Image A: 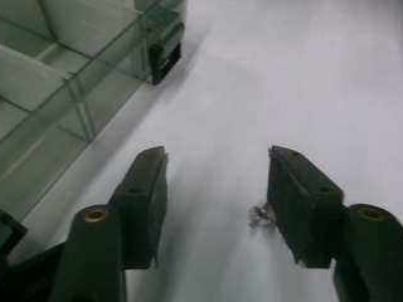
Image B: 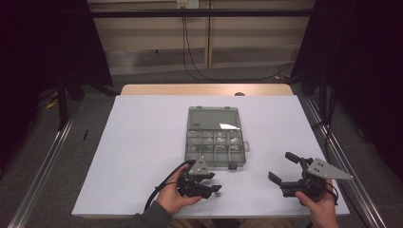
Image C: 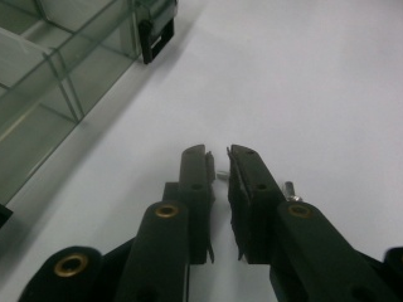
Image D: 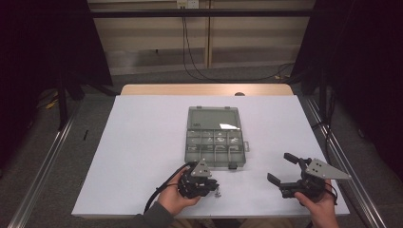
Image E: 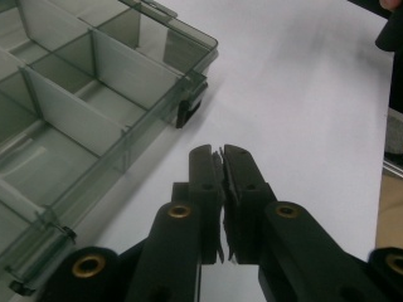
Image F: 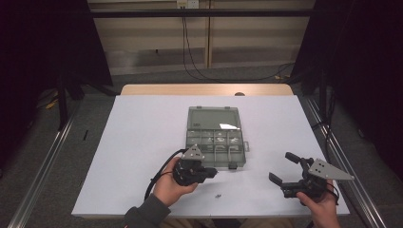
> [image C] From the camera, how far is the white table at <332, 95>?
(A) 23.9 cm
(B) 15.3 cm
(B) 15.3 cm
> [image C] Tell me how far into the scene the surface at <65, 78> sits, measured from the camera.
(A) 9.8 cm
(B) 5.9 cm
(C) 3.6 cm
(A) 9.8 cm
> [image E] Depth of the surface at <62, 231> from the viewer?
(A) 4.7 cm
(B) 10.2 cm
(B) 10.2 cm
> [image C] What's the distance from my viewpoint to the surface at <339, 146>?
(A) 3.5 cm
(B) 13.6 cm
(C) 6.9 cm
(B) 13.6 cm
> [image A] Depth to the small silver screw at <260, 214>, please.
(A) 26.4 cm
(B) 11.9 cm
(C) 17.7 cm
(B) 11.9 cm
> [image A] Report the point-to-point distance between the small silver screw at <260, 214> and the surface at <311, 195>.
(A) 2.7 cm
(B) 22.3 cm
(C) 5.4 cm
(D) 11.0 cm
(C) 5.4 cm
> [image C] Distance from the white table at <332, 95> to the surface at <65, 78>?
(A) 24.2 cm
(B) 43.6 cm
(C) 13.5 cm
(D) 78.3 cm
(C) 13.5 cm
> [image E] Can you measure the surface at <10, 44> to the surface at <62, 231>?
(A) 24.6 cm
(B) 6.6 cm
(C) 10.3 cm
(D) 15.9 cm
(D) 15.9 cm
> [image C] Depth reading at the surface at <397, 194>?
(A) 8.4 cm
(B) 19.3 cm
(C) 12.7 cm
(C) 12.7 cm
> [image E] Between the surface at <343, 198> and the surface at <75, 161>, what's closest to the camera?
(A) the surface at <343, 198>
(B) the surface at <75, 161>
(B) the surface at <75, 161>
